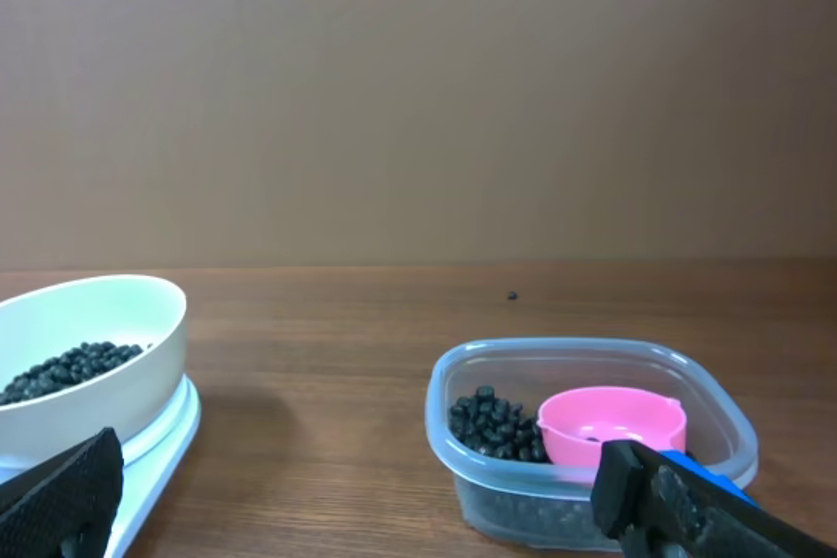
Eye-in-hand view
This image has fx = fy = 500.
How far would the fingers have to move in a straight line to touch the scale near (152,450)?
[A] 287 mm
[B] 772 mm
[C] 175 mm
[D] 471 mm
Answer: A
Is the bowl near (118,309) rightward of where the gripper currently is?
[A] No
[B] Yes
Answer: A
In image terms, is the pink scoop left of the end effector?
[A] Yes
[B] No
Answer: B
